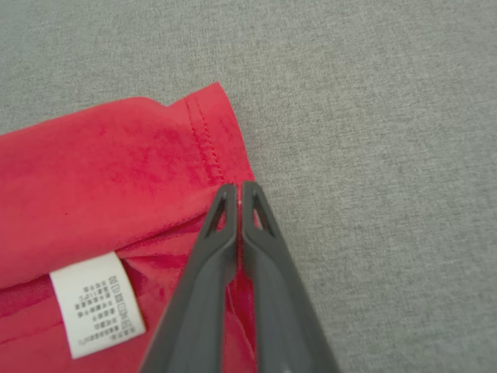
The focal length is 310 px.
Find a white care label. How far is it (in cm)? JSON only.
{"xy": [102, 318], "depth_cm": 10.5}
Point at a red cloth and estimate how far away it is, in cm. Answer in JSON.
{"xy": [91, 184], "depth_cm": 12.2}
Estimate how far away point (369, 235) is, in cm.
11.9
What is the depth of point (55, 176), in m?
0.124
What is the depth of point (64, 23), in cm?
19.5
